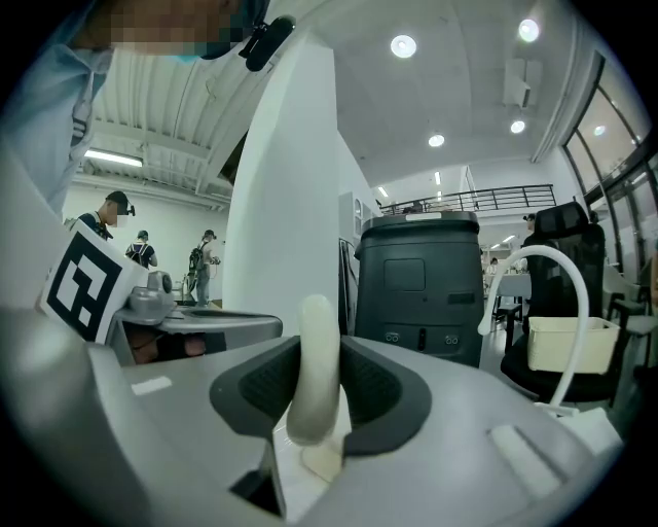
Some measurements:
The surface at x=436, y=330: more than 20 cm from the lens or not? Yes or no?

yes

Farther one, the surface at x=267, y=277 or the surface at x=350, y=176?

surface at x=350, y=176

Estimate how far from the lens the surface at x=246, y=328 is. [cm] Digits only.

10.8

I'm trying to tell which is farther from the camera, the surface at x=244, y=157 or the surface at x=344, y=231.

surface at x=344, y=231

distance camera the surface at x=327, y=271
[cm] Digits only.

37.8

